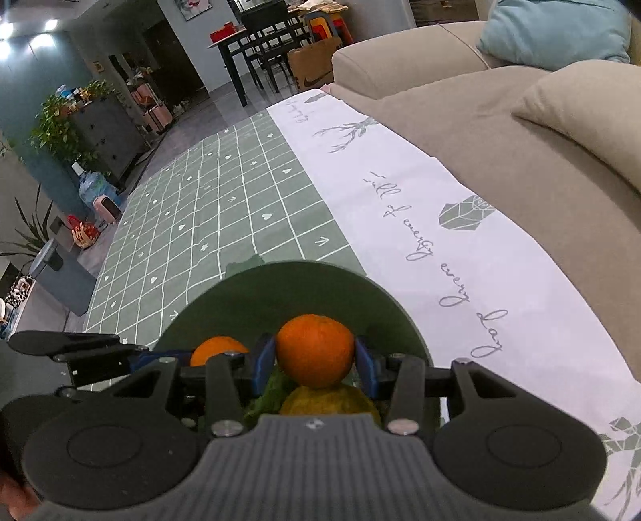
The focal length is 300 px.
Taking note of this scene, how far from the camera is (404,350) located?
0.14 meters

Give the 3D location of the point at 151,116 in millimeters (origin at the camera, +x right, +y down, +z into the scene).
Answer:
(-2330, -2201, 3368)

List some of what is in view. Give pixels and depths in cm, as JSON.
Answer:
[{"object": "white printed runner", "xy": [421, 241], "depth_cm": 26.8}, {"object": "yellow fruit", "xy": [329, 401], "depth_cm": 14.9}, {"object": "cardboard box", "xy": [313, 64], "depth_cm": 190.2}]

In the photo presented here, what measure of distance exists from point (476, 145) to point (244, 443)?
0.40 meters

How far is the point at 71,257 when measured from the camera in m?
1.22

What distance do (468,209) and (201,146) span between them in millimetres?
695

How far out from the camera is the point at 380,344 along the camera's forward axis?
16.6 cm

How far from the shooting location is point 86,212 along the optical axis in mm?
1996

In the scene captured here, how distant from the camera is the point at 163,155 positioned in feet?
8.46

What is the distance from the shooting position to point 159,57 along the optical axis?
3.78 meters

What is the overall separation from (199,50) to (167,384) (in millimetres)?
5056

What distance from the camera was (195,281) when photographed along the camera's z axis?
349 millimetres

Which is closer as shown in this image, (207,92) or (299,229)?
(299,229)

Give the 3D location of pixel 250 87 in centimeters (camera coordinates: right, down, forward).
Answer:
(-78.6, -221.0, 304.5)

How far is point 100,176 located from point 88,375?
8.650ft

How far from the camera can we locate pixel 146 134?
10.812 feet

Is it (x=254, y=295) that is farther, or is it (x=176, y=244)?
(x=176, y=244)

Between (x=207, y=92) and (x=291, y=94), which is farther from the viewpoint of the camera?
(x=207, y=92)
